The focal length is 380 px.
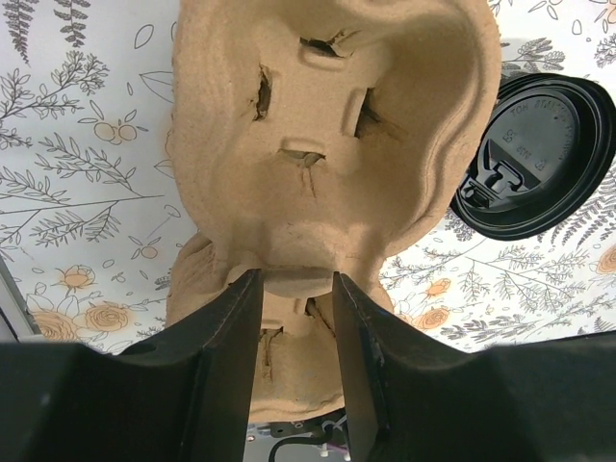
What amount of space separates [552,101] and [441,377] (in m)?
0.217

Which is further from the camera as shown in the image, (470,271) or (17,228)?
(470,271)

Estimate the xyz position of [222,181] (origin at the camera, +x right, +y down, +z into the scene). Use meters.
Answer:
(-0.029, -0.020, 0.142)

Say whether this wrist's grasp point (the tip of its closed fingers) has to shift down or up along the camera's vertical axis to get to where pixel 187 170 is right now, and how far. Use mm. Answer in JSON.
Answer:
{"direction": "up", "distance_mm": 38}

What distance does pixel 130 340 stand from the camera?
272mm

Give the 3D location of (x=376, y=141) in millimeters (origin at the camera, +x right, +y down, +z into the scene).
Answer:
(32, -39, 160)

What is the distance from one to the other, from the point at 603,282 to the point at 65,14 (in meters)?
0.452

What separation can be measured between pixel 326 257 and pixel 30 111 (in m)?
0.152

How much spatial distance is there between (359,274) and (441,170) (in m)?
0.053

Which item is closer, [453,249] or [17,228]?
[17,228]

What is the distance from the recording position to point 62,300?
0.239 meters

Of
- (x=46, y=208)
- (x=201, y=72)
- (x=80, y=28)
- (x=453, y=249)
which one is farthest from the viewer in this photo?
(x=453, y=249)

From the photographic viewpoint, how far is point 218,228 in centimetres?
13.8

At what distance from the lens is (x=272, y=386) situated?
204 millimetres

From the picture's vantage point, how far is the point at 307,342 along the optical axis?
0.226 m

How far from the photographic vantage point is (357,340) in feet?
0.278

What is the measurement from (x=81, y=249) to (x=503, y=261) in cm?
30.5

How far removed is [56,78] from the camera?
16.6 centimetres

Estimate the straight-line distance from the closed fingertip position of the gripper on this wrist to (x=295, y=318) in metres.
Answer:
0.085

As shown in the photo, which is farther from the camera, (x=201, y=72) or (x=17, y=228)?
(x=17, y=228)

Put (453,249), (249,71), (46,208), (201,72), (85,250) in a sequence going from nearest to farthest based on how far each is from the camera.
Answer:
(201,72) → (249,71) → (46,208) → (85,250) → (453,249)

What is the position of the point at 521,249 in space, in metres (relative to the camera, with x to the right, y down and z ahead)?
(0.177, 0.012, 0.300)

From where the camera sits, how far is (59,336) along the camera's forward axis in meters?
0.257

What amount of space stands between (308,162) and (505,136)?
0.118 metres

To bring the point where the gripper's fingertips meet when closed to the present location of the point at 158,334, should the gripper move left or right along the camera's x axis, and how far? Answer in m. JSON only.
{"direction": "left", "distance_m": 0.030}

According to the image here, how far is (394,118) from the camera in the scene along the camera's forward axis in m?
0.149

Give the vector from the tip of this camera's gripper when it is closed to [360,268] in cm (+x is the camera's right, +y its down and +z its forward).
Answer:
(2.7, -0.4, 1.0)
